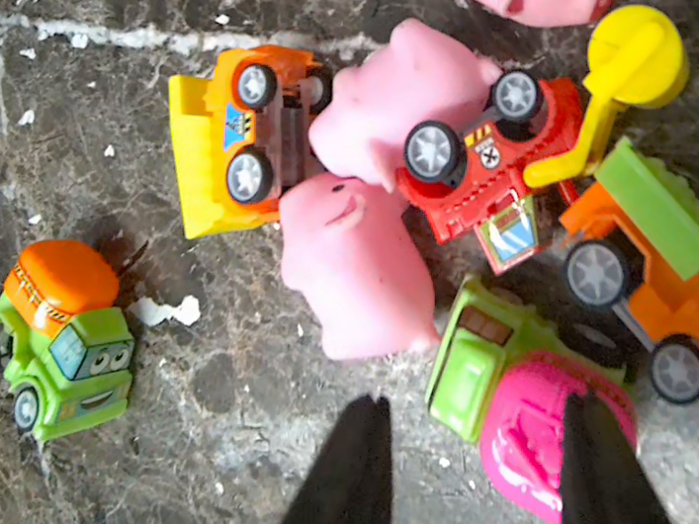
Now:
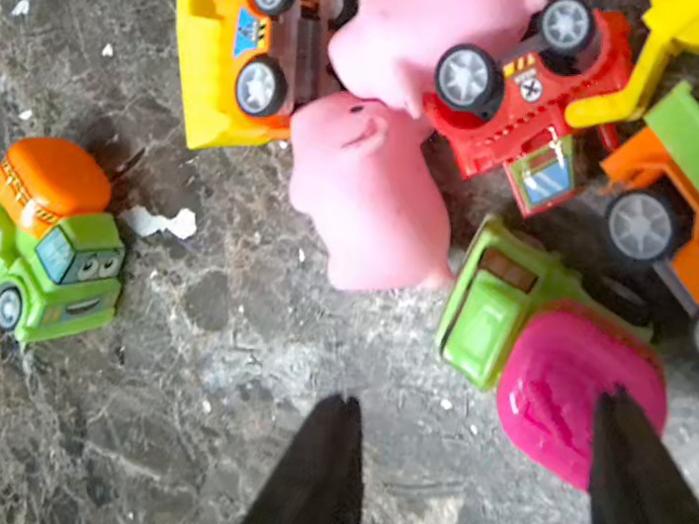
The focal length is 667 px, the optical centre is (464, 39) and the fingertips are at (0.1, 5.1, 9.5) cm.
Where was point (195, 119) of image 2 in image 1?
[191, 210]
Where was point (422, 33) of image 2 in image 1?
[390, 114]
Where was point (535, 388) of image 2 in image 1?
[512, 435]
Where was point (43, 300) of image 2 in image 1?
[58, 397]
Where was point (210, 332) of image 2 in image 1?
[219, 414]
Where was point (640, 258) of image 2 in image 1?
[597, 303]
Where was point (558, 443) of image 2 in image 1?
[537, 486]
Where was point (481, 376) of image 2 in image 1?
[466, 430]
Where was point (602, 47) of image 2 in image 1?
[549, 113]
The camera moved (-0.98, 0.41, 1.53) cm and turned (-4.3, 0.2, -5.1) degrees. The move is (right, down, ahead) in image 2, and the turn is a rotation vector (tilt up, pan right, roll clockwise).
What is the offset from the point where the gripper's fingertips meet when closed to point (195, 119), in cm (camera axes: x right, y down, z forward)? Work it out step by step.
Same point in image 1: (191, 210)
Lens distortion: small, but non-square pixels can throw off triangulation
Depth ~ 16.8 cm
Right of the camera = (x - centre x) * depth / focal length = (195 - 464) * 16.8 / 667 = -6.8 cm
Down from the camera = (y - centre y) * depth / focal length = (119 - 39) * 16.8 / 667 = 2.0 cm
From the fingertips = (right, down, depth) - fingertips = (-6.8, 2.0, 16.8) - (0.1, 5.1, 9.5) = (-6.9, -3.1, 7.3) cm
Between the fingers? no
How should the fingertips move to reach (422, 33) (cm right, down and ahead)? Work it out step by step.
Same point in image 1: (390, 114)
Lens distortion: small
Without the rotation = (390, 114) rotated by (4.3, -0.2, 5.1) degrees = (384, 57)
Shift in x = 384 - 422 = -38 px
Pixels from centre = 384 - 464 = -80 px
Depth = (focal length * move right - pixels from centre * move ahead) / shift = (667 * (-0.98) - (-80) * 1.53) / (-38) = (-653.66 - (-122.4)) / (-38) = -531.26 / (-38) = 14.0 cm
Right of the camera = (x - centre x) * depth / focal length = (422 - 464) * 14.0 / 667 = -0.9 cm
Down from the camera = (y - centre y) * depth / focal length = (33 - 39) * 14.0 / 667 = -0.1 cm
From the fingertips = (right, down, depth) - fingertips = (-0.9, -0.1, 14.0) - (0.1, 5.1, 9.5) = (-1.0, -5.2, 4.5) cm
Between the fingers? no
